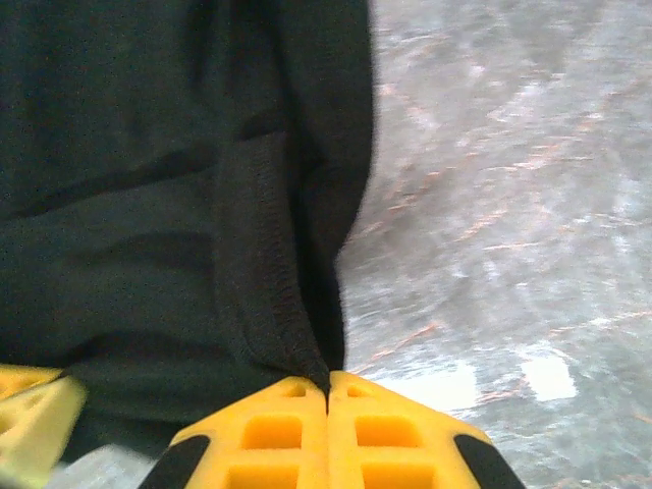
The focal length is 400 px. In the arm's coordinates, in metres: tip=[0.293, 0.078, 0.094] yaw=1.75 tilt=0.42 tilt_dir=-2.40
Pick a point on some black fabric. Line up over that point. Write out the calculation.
Black fabric: pixel (186, 138)
Spot straight below the gripper: (374, 304)
Error right in the picture ≈ -0.081 m
Error up in the picture ≈ 0.072 m
Picture right, in the arm's axes = (cos(yaw), sin(yaw)) = (cos(1.75), sin(1.75)) = (-0.178, 0.984)
Picture up, in the arm's axes = (-sin(yaw), cos(yaw)) = (-0.984, -0.178)
Move = error right × picture right + error up × picture up = -0.081 × (-0.178, 0.984) + 0.072 × (-0.984, -0.178) = (-0.056, -0.093) m
Goal = tip + move = (0.293, 0.078) + (-0.056, -0.093) = (0.237, -0.015) m
Distance to move = √((-0.056)² + (-0.093)²) = 0.109 m
Lined up already (within 0.02 m)? 0.109 ≥ 0.02, so no
